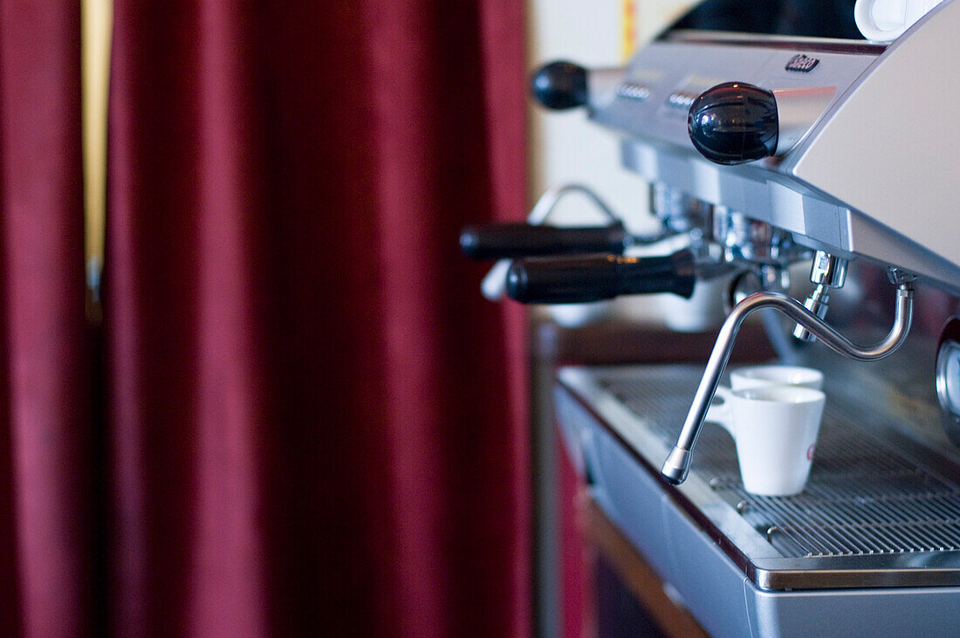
| the black steam valve knob @ (735, 123)_width (inches) | 2.0 |
| camera-to-black steam valve knob @ (735, 123) distance (inches) | 31.2 |
| depth at the chrome steam wand @ (798, 316) (inches) | 32.7 |
| the portafilter handle @ (599, 277) width, estimated (inches) | 1.2 |
